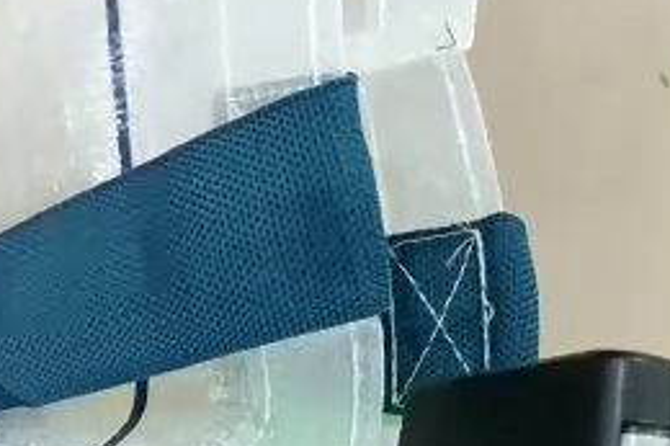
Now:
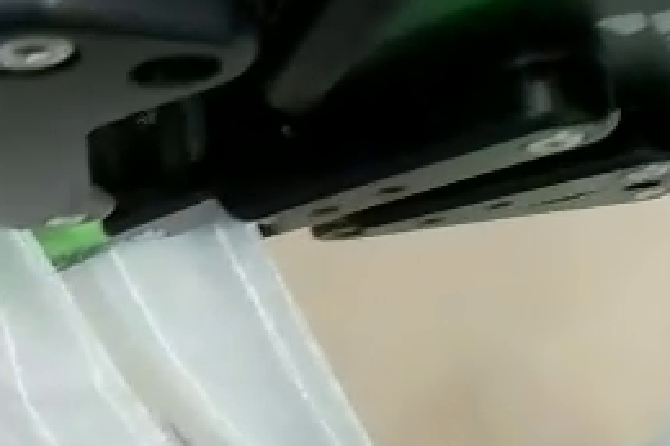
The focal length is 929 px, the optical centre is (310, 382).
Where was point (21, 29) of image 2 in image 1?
moved
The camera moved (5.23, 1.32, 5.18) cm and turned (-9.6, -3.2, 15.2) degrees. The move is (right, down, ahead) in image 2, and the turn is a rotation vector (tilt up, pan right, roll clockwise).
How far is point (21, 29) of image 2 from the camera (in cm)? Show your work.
Match in image 1: it moved, so can't triangulate
Depth by eye: about 4.5 cm
